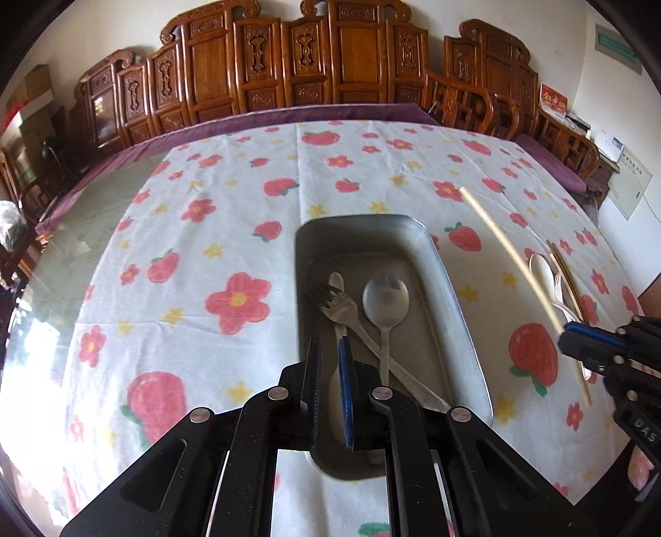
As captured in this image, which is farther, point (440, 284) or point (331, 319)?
point (331, 319)

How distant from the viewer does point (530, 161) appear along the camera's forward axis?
0.493 m

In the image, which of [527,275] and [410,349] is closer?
[410,349]

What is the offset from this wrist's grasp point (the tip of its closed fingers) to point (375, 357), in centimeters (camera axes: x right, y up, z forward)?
(3.9, -2.9, 7.4)

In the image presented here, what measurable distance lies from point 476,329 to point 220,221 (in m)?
0.334

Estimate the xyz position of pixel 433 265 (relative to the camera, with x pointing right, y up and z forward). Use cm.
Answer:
(9.2, 1.4, 21.3)

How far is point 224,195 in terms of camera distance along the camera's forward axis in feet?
1.146

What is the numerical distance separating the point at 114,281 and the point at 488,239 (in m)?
0.518

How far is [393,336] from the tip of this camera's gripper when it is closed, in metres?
0.105

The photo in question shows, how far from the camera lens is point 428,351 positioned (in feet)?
0.684

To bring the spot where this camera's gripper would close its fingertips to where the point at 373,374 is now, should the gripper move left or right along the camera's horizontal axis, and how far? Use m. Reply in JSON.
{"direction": "right", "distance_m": 0.017}

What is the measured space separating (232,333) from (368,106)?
112.5cm

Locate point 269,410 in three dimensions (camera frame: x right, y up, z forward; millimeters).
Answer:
(-19, -41, 71)

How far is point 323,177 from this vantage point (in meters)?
0.369

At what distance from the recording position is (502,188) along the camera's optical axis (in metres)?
0.376

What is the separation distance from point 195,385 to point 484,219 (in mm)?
414

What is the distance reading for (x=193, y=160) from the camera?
0.441 m

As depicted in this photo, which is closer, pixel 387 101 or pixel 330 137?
pixel 330 137

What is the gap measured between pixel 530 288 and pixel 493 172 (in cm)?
30.2

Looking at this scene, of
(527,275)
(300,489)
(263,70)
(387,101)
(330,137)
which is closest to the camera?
(300,489)

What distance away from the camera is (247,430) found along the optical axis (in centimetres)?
6.1

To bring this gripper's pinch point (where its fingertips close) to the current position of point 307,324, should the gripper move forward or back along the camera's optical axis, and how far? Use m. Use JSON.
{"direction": "forward", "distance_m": 0.094}

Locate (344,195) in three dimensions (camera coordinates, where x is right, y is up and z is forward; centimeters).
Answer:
(2.0, 11.9, 34.0)

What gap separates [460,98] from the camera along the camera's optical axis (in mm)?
699

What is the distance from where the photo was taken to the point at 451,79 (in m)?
0.701

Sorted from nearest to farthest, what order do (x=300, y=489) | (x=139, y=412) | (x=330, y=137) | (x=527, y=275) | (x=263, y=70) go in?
(x=300, y=489) < (x=139, y=412) < (x=527, y=275) < (x=330, y=137) < (x=263, y=70)

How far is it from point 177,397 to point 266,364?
9.3 cm
